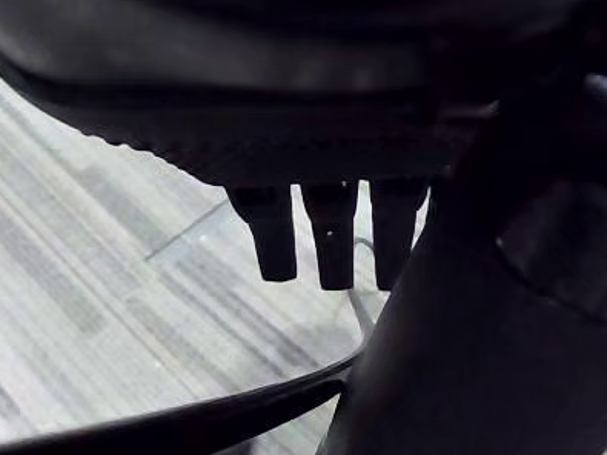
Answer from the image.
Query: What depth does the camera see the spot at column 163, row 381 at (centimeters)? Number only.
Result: 58.0
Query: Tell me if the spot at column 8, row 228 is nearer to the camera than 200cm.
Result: yes
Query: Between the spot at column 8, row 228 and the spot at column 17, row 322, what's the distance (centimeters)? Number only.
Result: 13.4
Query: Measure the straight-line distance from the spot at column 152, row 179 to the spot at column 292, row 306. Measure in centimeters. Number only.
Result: 27.8
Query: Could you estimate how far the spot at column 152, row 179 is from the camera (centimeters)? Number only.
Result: 72.4
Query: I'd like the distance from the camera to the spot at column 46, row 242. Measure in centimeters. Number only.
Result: 66.5
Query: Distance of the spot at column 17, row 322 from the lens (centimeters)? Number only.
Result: 60.9
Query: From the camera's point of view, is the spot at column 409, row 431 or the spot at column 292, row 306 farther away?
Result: spot at column 292, row 306
